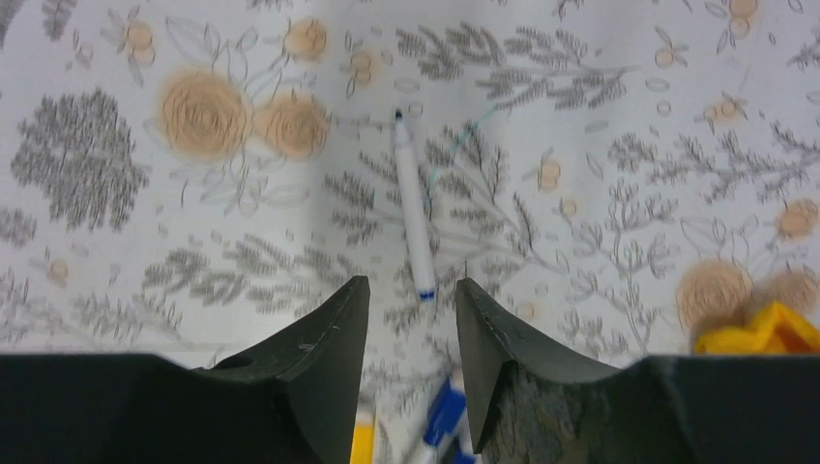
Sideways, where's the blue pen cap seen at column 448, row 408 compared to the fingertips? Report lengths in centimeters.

right by 1.7 centimetres

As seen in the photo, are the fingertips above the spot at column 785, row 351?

yes

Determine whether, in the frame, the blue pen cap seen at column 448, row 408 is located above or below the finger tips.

below

